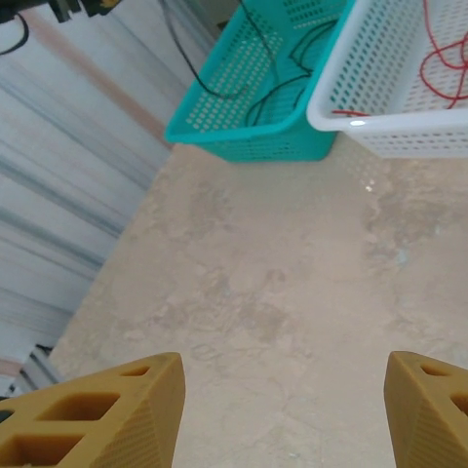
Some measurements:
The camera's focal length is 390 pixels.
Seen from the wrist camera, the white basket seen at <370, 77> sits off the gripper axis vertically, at 32 mm up.
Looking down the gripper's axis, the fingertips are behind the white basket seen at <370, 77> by 410 mm.
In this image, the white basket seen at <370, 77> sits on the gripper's right.
